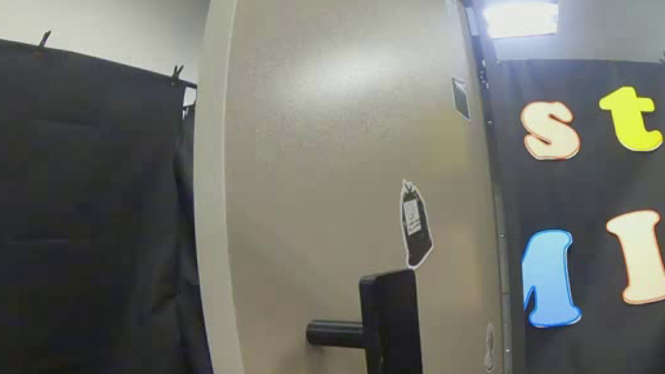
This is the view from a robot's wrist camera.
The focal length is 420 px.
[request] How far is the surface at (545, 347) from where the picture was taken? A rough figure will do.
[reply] 87 cm.
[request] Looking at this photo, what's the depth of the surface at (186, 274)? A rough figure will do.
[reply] 120 cm.
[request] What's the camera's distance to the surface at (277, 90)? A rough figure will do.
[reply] 14 cm.
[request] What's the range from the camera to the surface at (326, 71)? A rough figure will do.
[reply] 17 cm.
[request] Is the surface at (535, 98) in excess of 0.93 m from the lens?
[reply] Yes.
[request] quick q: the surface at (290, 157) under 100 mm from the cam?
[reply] No.
